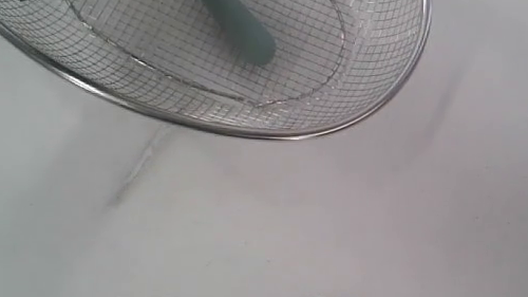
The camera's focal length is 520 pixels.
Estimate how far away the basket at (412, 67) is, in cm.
29.8
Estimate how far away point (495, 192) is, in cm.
38.0
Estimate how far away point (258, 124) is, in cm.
35.8
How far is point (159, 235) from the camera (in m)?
0.343
